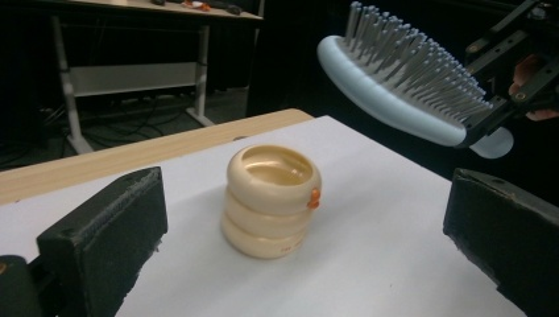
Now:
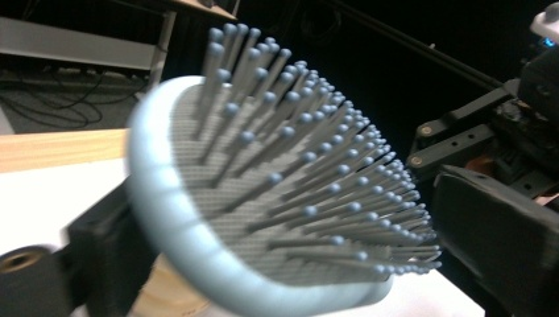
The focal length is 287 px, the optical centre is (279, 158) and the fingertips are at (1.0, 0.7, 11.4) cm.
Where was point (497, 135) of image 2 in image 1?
[531, 34]
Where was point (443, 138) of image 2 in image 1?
[487, 49]
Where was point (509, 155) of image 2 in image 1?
[546, 47]
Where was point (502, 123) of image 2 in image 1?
[534, 24]
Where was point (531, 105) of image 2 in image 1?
[553, 3]
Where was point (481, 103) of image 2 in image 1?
[514, 15]
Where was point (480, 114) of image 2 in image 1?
[514, 23]
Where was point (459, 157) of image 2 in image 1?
[505, 60]
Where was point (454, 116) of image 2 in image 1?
[493, 31]
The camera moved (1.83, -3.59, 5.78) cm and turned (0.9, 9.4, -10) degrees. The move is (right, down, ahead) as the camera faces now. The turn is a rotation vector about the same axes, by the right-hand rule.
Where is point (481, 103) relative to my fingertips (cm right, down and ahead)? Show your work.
In image 1: (514, 15)
Lens distortion: small
With the camera's turn undone = (514, 15) rotated by (-0.9, -9.4, 10) degrees = (461, 70)
Parallax in y = 70 - 103 = -33 px
Pixels from centre = 70 - 158 = -88 px
Depth = (focal length · move down - pixels from centre · move ahead) / parallax = (287 · (-3.59) - (-88) · 5.78) / (-33) = (-1030.33 - (-508.64)) / (-33) = -521.69 / (-33) = 15.8 cm
Right of the camera ≈ 11.3 cm
Down from the camera ≈ -3.1 cm
Offset = (right, down, depth) - fingertips = (11.3, -3.1, 15.8) - (1.0, 0.7, 11.4) = (10.3, -3.8, 4.4) cm
Would closing now pinch that exact spot? no
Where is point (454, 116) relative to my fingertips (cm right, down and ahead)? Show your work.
In image 1: (493, 31)
Lens distortion: small
With the camera's turn undone = (493, 31) rotated by (-0.9, -9.4, 10) degrees = (442, 80)
Parallax in y = 80 - 116 = -36 px
Pixels from centre = 80 - 158 = -78 px
Depth = (focal length · move down - pixels from centre · move ahead) / parallax = (287 · (-3.59) - (-78) · 5.78) / (-36) = (-1030.33 - (-450.84)) / (-36) = -579.49 / (-36) = 16.1 cm
Right of the camera = (x - centre x) · depth / focal length = (454 - 279) · 16.1 / 287 = 9.8 cm
Down from the camera = (y - centre y) · depth / focal length = (116 - 158) · 16.1 / 287 = -2.4 cm
Offset = (right, down, depth) - fingertips = (9.8, -2.4, 16.1) - (1.0, 0.7, 11.4) = (8.8, -3.1, 4.7) cm
Would closing now pinch that exact spot? no
